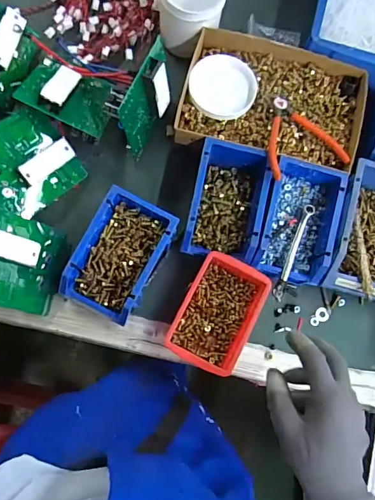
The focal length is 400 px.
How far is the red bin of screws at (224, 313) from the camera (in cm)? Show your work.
Edge pixels: (244, 263), (192, 366)
Real span ≈ 16.1 cm
Span in the image = √((244 − 192)² + (366 − 263)²) = 115 px
Depth = focal length × real span ÷ span in the image = 400 × 16.1 ÷ 115 = 56.0 cm
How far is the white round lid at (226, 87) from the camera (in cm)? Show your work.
Edge pixels: (187, 87), (258, 87)
Real span ≈ 10.6 cm
Span in the image = 258 − 187 = 71 px
Depth = focal length × real span ÷ span in the image = 400 × 10.6 ÷ 71 = 59.7 cm
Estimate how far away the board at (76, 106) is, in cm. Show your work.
Edge pixels: (22, 81), (107, 123)
Real span ≈ 13.3 cm
Span in the image = √((107 − 22)² + (123 − 81)²) = 95 px
Depth = focal length × real span ÷ span in the image = 400 × 13.3 ÷ 95 = 56.0 cm
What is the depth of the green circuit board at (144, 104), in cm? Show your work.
Edge pixels: (157, 37), (135, 158)
Real span ≈ 17.2 cm
Span in the image = √((157 − 135)² + (158 − 37)²) = 123 px
Depth = focal length × real span ÷ span in the image = 400 × 17.2 ÷ 123 = 55.9 cm
